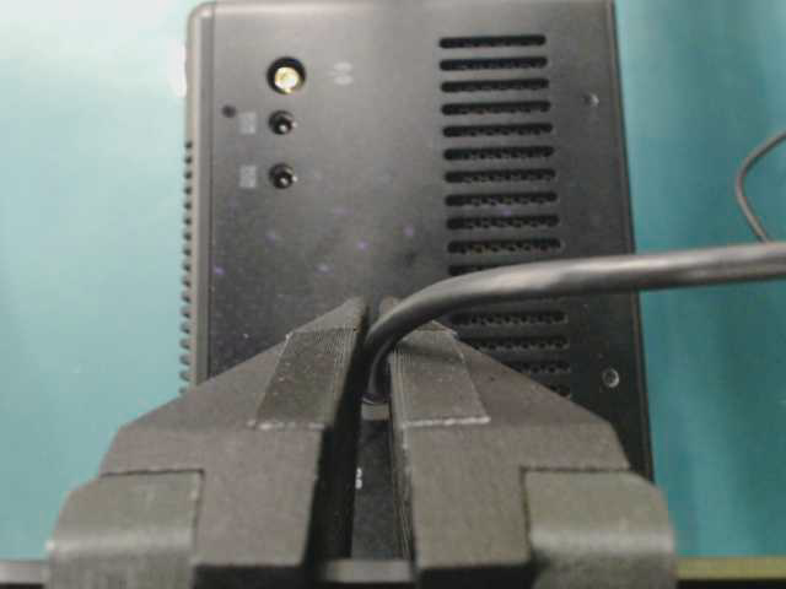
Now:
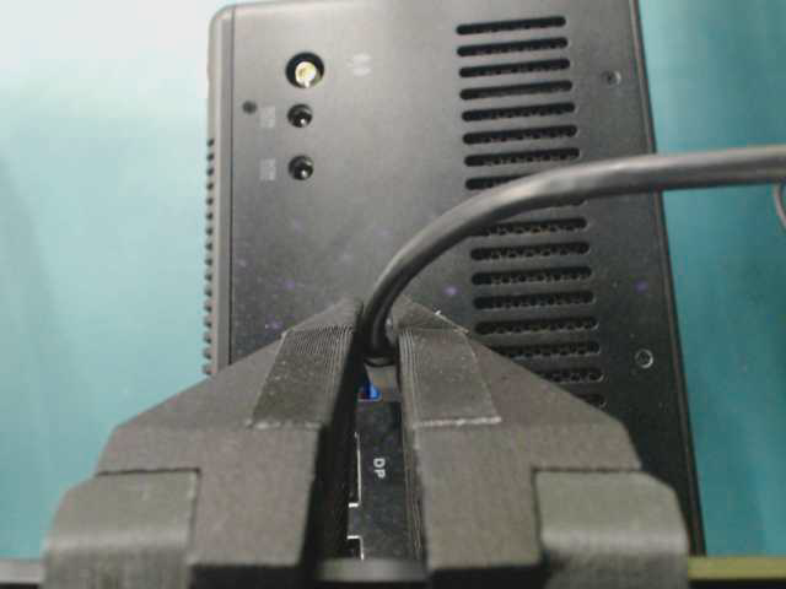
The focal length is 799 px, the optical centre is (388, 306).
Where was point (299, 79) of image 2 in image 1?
[279, 84]
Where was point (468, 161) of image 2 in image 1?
[448, 177]
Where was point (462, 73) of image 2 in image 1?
[443, 87]
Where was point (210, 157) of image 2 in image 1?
[188, 161]
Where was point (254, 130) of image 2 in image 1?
[234, 135]
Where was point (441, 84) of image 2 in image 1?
[423, 97]
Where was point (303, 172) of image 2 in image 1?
[284, 180]
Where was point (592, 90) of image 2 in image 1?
[570, 111]
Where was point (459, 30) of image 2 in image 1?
[442, 43]
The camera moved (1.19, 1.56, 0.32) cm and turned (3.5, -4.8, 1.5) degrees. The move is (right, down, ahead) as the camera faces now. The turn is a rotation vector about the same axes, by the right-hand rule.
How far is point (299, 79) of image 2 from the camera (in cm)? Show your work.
Same point in image 1: (279, 84)
Lens distortion: small
With the camera's turn undone = (279, 84) rotated by (-3.5, 4.8, -1.5) degrees = (343, 139)
Shift in y = 139 - 79 = 60 px
Pixels from centre = 139 - 306 = -167 px
Depth = (focal length * move down - pixels from centre * move ahead) / shift = (799 * 1.56 - (-167) * 0.32) / 60 = (1246.44 - (-53.44)) / 60 = 1299.88 / 60 = 21.7 cm
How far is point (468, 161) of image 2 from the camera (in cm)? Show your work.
Same point in image 1: (448, 177)
Lens distortion: small
With the camera's turn undone = (448, 177) rotated by (-3.5, 4.8, -1.5) degrees = (512, 223)
Shift in y = 223 - 161 = 62 px
Pixels from centre = 223 - 306 = -83 px
Depth = (focal length * move down - pixels from centre * move ahead) / shift = (799 * 1.56 - (-83) * 0.32) / 62 = (1246.44 - (-26.56)) / 62 = 1273 / 62 = 20.5 cm
